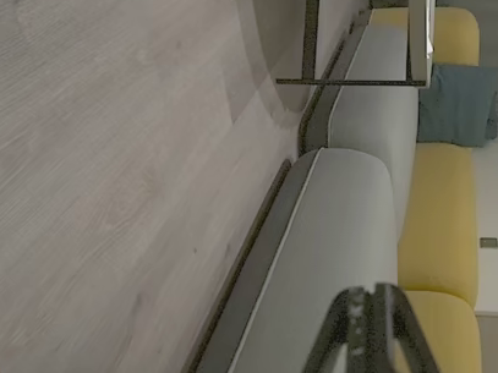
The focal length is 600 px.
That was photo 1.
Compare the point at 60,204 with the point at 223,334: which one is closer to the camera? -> the point at 60,204
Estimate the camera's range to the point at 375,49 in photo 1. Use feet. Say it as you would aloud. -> nine feet
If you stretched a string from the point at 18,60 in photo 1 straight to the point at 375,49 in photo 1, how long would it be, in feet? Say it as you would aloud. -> seven feet
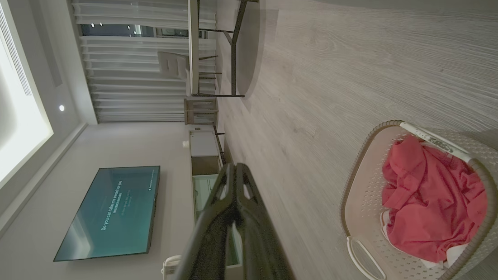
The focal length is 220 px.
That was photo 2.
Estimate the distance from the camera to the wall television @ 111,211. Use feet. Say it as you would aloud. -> eight feet
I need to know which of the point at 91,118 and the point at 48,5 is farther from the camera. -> the point at 91,118
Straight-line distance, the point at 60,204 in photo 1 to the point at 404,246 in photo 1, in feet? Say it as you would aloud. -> six feet
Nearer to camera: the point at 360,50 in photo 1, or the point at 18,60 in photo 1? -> the point at 18,60 in photo 1
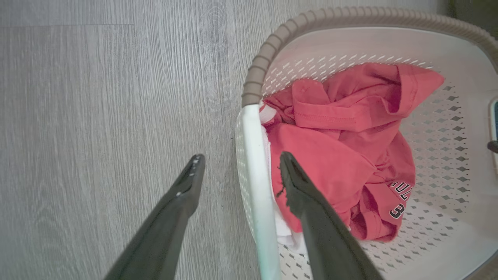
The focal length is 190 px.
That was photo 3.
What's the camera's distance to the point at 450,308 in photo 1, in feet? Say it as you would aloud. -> seven feet
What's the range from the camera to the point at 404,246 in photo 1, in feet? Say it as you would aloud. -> eight feet
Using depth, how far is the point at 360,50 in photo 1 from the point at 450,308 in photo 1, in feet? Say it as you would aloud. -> four feet
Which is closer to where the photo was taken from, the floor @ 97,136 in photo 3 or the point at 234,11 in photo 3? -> the floor @ 97,136 in photo 3
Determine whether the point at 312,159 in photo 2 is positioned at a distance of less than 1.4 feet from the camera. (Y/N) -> N
